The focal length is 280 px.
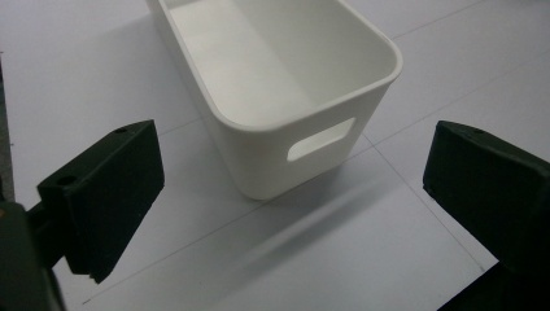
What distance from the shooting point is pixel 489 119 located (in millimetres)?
238

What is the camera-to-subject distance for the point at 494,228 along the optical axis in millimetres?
68

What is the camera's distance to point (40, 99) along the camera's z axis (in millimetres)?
246

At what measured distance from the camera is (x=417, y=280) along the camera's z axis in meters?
0.174

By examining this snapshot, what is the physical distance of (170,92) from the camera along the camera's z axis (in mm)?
251

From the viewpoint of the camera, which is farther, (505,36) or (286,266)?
(505,36)

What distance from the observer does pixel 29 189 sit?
20.2cm

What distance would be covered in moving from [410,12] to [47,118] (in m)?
0.376

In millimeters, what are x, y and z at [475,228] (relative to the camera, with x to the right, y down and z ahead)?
(53, 19, 74)

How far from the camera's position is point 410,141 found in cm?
22.6

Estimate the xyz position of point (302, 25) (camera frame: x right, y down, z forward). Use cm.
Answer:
(2.0, -9.6, 20.6)

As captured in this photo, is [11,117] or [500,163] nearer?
[500,163]

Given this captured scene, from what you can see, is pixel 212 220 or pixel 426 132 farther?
pixel 426 132

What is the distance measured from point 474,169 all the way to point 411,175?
0.147 meters

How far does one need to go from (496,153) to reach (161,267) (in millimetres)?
181

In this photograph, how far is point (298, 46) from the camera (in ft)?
0.736

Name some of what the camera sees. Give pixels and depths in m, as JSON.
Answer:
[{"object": "white bin", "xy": [311, 117], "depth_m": 0.121}]
